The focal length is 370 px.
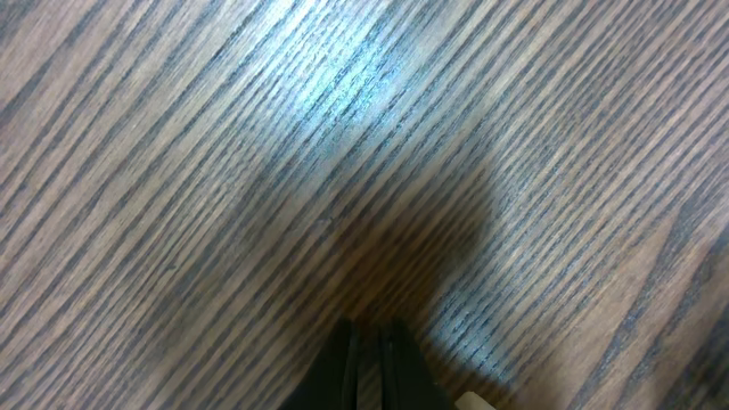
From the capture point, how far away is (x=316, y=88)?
9.2 centimetres

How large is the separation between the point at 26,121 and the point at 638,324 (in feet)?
0.549

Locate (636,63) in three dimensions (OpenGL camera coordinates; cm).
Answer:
(6.7, 3.6, -9.1)

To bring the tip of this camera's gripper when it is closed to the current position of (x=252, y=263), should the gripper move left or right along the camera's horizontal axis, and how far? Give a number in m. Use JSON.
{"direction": "left", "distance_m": 0.029}

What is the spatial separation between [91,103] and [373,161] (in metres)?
0.073

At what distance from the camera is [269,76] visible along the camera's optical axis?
92mm

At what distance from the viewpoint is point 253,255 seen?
96 millimetres

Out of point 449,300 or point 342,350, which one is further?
point 449,300

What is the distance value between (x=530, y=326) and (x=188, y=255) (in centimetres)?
9.2

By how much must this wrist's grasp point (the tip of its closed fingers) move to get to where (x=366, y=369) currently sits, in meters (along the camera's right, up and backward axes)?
(0.001, -0.010, -0.004)

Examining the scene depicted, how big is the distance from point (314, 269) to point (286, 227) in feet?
0.043

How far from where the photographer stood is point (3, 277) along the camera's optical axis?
0.317 feet

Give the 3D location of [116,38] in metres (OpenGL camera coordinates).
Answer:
(-0.062, 0.042, -0.091)

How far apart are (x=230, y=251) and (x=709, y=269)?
0.125m

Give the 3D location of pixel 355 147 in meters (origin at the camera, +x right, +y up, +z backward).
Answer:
(-0.003, 0.015, -0.094)

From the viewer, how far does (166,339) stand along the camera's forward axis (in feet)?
0.322

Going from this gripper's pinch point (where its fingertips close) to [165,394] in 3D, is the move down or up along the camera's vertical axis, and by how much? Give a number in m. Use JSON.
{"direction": "down", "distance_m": 0.018}

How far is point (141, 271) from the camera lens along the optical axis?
9.6cm

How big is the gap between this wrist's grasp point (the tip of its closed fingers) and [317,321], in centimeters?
1.3

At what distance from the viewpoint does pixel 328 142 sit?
0.307ft

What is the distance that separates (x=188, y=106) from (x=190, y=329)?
5.8 cm

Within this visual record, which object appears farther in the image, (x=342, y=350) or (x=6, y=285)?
(x=6, y=285)

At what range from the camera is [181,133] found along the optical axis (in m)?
0.093

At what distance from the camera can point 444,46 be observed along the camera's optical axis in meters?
0.091
